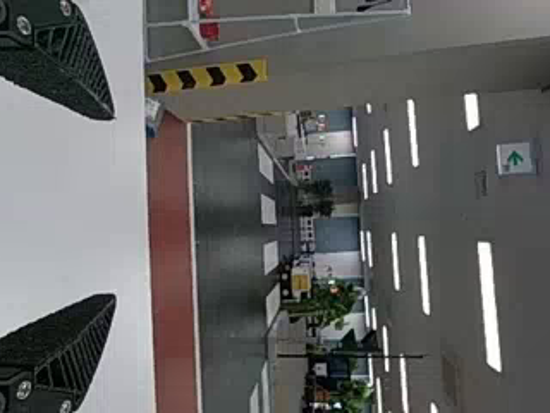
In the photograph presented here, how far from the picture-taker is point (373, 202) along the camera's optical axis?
368.96 inches

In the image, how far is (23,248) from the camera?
0.332 metres

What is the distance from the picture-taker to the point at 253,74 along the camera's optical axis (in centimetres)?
223.2

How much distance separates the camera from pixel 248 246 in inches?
216.74

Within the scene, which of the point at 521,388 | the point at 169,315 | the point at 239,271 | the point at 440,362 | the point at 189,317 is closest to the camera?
the point at 169,315

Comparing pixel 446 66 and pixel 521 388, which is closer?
pixel 446 66

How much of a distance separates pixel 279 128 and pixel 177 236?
5.032 metres

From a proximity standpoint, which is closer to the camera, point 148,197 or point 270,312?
point 148,197

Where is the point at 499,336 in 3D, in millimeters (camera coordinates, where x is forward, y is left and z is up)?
(3743, -2205, -1279)

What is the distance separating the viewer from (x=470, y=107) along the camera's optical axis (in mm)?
4007

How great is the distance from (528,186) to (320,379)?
8400mm

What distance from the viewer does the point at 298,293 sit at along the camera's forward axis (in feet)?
29.681

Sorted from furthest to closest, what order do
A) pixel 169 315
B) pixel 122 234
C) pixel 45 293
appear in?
1. pixel 169 315
2. pixel 122 234
3. pixel 45 293

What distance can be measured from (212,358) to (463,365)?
3341 mm

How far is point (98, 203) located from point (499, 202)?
153.23 inches

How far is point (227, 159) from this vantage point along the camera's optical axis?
4614 millimetres

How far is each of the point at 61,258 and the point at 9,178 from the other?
0.333 feet

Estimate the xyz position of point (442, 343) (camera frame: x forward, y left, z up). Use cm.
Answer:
(566.4, -250.1, -204.5)

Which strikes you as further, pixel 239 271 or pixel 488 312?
pixel 239 271

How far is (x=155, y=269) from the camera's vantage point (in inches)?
95.66

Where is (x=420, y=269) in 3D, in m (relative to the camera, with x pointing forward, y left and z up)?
(6.648, -2.542, -1.101)

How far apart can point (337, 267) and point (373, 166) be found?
117.54 inches

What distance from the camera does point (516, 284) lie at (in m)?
3.344
